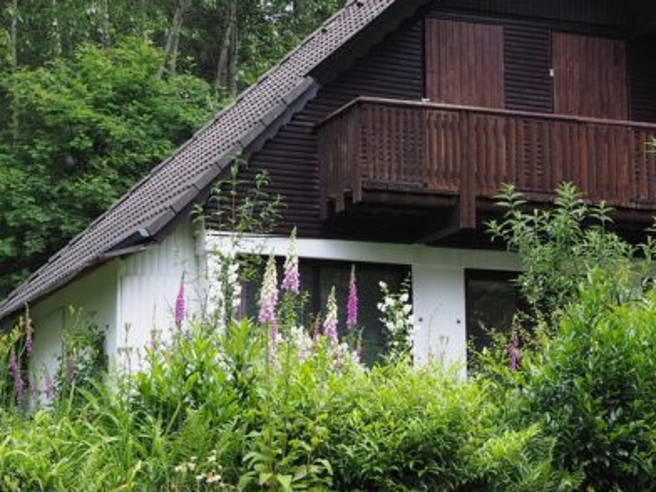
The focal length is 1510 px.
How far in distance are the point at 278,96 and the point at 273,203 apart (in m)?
3.17

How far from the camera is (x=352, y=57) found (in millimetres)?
17741

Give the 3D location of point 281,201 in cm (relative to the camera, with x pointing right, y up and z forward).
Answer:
(-52, 50, 1691)

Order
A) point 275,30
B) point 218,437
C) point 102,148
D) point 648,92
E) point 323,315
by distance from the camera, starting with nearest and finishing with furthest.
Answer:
point 218,437 < point 323,315 < point 648,92 < point 102,148 < point 275,30

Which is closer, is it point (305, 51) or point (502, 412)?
point (502, 412)

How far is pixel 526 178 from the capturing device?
1692 centimetres

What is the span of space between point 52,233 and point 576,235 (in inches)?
533

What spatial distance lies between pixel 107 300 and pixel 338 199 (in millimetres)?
3212

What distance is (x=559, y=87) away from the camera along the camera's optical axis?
62.5 feet

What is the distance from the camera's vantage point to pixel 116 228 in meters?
18.4

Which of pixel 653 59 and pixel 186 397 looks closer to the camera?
pixel 186 397

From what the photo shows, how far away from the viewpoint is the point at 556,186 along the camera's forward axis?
17.0 meters

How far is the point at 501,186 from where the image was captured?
1614 cm

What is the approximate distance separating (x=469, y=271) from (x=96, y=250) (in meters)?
4.40

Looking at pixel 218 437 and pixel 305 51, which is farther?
pixel 305 51

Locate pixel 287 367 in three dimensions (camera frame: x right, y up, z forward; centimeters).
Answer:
(-24, -72, 900)

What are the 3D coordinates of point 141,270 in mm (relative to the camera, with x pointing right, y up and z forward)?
(-2081, -269, 16909)

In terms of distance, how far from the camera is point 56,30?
2774cm

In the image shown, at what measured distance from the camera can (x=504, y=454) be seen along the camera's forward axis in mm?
9071

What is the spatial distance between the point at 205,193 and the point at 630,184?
5000mm

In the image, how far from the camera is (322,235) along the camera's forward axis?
17.2 metres

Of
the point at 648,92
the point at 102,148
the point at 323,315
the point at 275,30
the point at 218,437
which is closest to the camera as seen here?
the point at 218,437

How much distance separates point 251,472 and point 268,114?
27.9 feet
